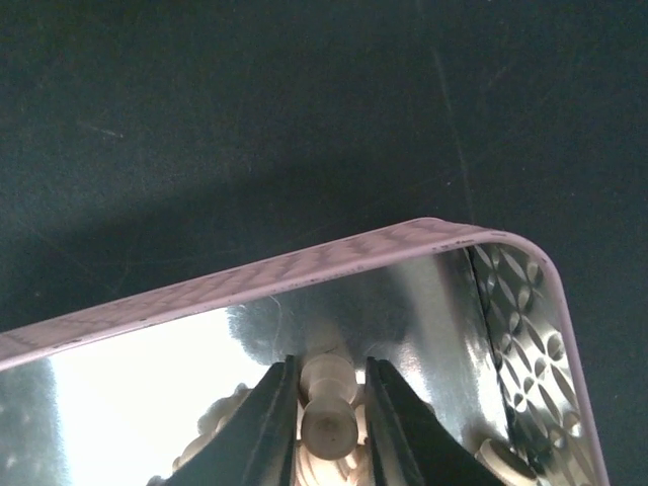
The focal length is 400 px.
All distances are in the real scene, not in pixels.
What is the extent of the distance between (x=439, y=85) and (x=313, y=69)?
0.124 feet

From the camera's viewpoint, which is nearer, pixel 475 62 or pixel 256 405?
pixel 256 405

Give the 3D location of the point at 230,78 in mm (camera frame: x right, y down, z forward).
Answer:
(-27, -49, 117)

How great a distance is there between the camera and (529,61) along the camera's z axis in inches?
4.58

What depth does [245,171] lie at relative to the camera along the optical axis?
0.392 feet

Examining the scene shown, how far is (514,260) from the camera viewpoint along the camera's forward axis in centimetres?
8.5

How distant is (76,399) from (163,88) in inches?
3.97

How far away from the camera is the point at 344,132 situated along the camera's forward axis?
4.66 inches

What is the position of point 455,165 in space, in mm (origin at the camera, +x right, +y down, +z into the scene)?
(41, -24, 119)

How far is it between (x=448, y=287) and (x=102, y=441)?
0.120 metres

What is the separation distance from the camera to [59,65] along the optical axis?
11.7cm

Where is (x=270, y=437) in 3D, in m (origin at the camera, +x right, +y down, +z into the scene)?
(-0.008, 0.030, 0.062)

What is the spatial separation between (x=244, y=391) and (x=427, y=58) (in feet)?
0.379

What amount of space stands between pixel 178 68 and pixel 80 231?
58 mm

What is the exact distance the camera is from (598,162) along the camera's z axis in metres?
0.119

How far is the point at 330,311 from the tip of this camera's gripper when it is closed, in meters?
0.028

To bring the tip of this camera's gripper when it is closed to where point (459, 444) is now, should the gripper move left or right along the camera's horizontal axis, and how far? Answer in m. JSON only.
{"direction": "right", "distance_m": 0.017}

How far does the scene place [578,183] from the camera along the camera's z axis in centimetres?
12.0

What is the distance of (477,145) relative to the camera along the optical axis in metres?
0.119

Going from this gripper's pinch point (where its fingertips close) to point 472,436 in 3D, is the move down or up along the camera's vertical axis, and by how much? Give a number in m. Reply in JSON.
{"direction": "down", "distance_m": 0.027}

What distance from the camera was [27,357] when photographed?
73 mm

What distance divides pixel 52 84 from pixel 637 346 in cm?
19.8

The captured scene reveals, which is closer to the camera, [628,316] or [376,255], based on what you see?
[376,255]

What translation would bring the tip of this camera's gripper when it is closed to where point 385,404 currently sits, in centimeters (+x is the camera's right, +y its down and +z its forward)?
(0.9, -0.5, -2.6)

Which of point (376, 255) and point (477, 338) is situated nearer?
point (376, 255)
